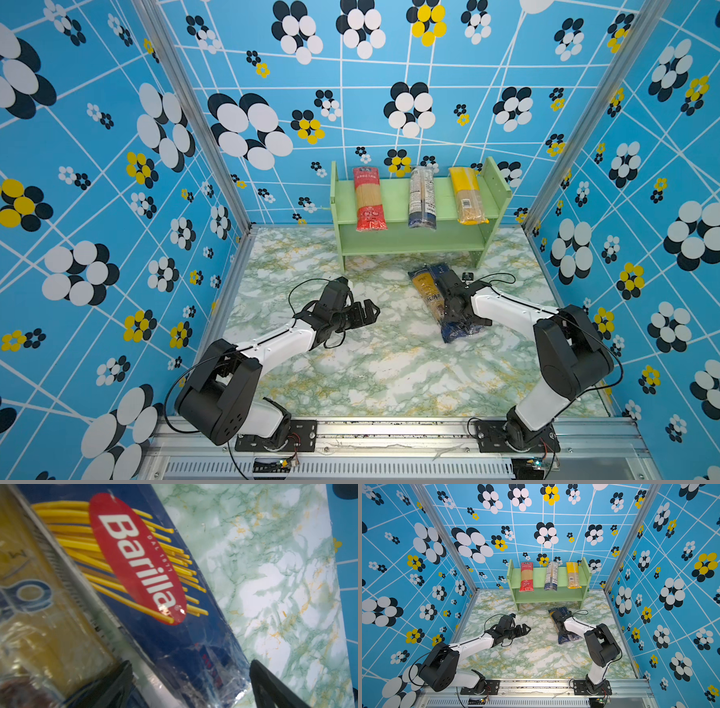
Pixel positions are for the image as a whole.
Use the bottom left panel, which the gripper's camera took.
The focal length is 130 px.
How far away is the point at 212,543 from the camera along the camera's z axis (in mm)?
141

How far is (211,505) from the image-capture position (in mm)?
139

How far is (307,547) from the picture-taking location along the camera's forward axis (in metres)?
0.19

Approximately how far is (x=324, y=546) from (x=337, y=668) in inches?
8.71

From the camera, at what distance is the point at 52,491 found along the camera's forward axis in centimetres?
7.2

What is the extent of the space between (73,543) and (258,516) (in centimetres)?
19.8

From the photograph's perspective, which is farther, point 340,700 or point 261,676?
point 340,700

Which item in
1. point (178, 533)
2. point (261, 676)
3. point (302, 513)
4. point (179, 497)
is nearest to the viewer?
point (261, 676)

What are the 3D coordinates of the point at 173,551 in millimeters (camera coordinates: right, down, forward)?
(-3, -30, 92)

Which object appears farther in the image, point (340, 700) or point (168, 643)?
point (340, 700)

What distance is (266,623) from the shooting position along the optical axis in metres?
0.17

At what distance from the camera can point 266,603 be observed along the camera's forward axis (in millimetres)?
165

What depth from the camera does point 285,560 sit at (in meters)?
0.17

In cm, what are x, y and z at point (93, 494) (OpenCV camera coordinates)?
(-4.7, -5.2, 7.5)

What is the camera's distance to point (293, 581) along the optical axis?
0.18 metres

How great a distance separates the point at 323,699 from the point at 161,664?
1.057 ft

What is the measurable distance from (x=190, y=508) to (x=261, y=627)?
162mm
